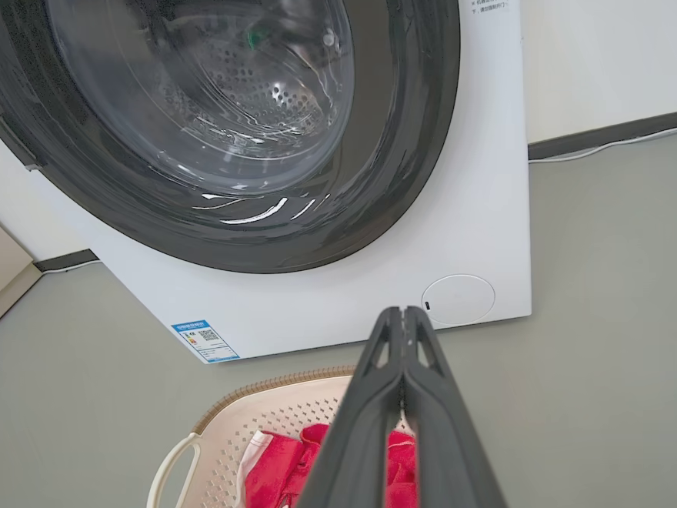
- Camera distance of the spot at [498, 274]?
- Approximately 0.471 metres.
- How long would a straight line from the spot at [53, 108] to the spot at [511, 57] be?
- Approximately 0.455 metres.
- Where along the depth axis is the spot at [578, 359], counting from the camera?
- Approximately 0.428 metres.
